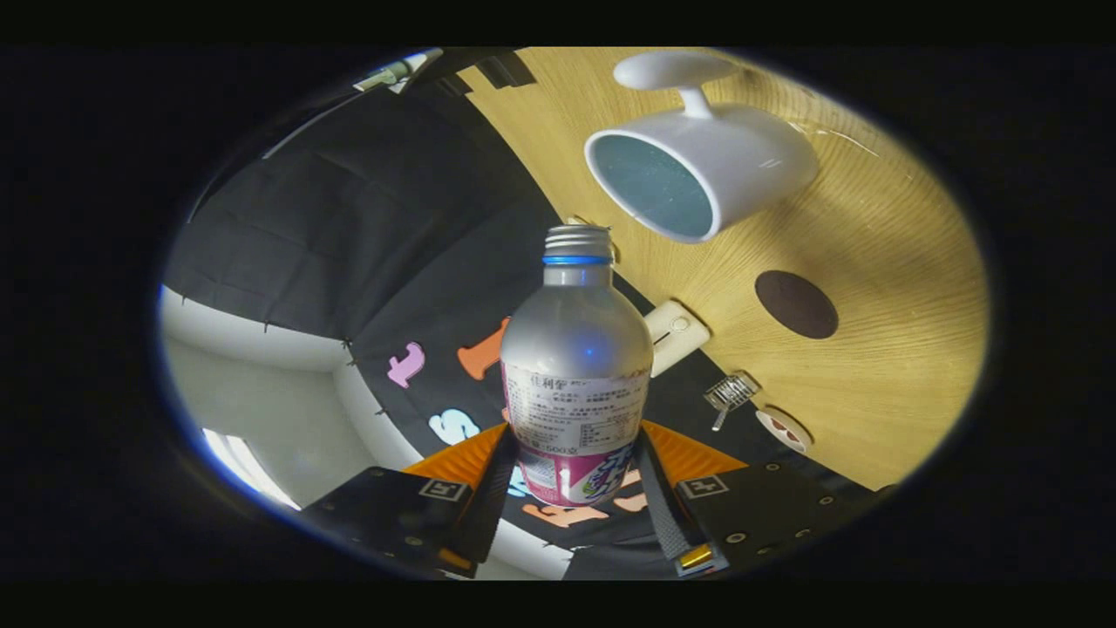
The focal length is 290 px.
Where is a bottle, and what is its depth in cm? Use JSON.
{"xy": [575, 347], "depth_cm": 9.4}
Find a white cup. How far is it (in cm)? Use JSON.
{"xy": [695, 164], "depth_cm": 6.6}
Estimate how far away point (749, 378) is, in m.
0.462
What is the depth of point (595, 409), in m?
0.099
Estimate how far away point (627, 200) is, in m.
0.114
